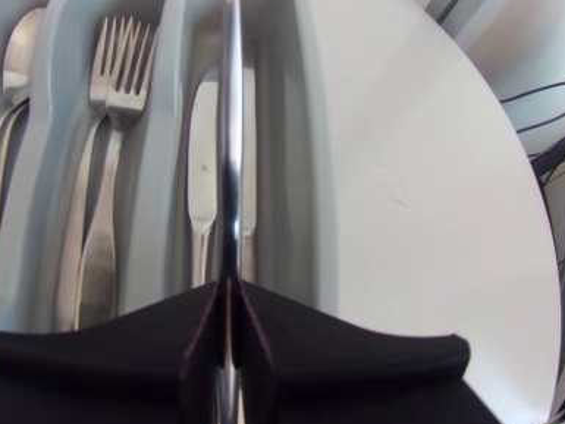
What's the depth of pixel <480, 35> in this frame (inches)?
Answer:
11.4 in
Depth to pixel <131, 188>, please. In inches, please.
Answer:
5.5 in
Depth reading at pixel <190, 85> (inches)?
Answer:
6.9 in
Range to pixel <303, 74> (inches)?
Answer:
5.4 in
